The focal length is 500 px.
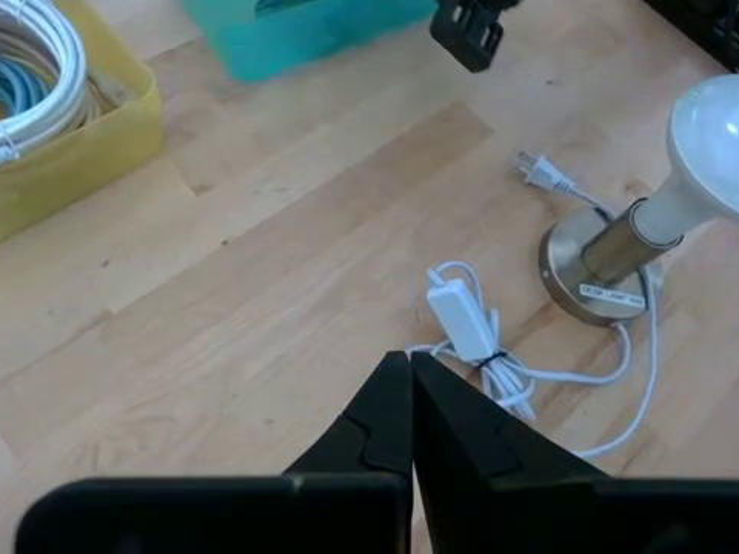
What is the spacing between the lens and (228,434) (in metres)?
0.32

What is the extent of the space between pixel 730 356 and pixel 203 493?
47.2 centimetres

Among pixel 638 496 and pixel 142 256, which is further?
pixel 142 256

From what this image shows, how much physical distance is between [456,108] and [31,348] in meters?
0.39

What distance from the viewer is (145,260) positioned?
0.36 meters

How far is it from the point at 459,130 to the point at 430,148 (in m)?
0.04

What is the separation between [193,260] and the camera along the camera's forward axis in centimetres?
36.2

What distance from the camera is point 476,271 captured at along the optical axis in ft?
1.29

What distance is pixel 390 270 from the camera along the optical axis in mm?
383

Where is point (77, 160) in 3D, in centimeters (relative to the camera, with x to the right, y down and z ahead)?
(-20.1, -8.0, 33.7)

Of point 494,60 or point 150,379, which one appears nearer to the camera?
point 150,379

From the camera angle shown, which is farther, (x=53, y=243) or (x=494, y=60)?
(x=494, y=60)

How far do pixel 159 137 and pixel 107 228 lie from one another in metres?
0.08

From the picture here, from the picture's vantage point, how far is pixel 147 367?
0.33 metres

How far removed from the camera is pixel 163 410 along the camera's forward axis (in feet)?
1.05

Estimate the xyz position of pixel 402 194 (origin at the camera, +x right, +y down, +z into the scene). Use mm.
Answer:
(27, -68, 412)

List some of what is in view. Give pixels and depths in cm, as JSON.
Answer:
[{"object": "lamp", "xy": [710, 170], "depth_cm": 25.5}]

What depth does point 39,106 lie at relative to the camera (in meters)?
0.31
